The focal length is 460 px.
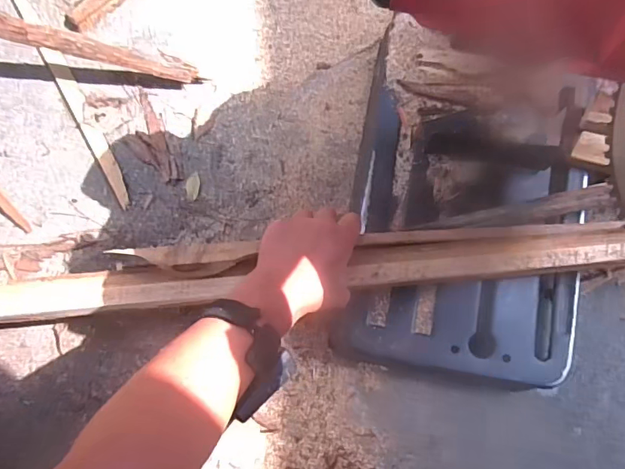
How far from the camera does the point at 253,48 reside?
0.640 metres

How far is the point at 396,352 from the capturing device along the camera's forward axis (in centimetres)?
49.1

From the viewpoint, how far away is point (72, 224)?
1.901 ft

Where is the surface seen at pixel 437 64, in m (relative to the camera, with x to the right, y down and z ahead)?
(0.151, -0.201, 0.551)

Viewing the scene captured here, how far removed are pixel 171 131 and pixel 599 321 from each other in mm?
596

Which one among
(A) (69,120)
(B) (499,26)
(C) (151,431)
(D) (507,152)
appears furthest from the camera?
(A) (69,120)

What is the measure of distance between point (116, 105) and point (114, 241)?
0.177 m

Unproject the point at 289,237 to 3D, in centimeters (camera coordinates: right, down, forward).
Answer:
(-2.0, 0.3, 41.9)

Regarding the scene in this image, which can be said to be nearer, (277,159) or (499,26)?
(499,26)

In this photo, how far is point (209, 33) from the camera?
64.5 cm

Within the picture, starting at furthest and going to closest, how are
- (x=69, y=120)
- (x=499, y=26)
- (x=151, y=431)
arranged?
(x=69, y=120), (x=499, y=26), (x=151, y=431)

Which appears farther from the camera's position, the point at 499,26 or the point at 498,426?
the point at 498,426

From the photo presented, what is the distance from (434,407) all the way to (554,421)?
150mm

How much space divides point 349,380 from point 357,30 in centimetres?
46.8

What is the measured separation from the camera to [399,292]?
0.500m

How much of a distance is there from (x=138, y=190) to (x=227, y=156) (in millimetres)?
120

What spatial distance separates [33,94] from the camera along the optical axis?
614mm

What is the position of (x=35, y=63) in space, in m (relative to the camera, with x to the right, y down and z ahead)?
(-0.357, -0.220, 0.617)

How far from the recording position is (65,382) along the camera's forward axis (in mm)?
551

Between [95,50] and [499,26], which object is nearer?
[499,26]

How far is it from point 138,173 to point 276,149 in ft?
0.584

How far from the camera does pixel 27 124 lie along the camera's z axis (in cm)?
60.5

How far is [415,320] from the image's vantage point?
498mm
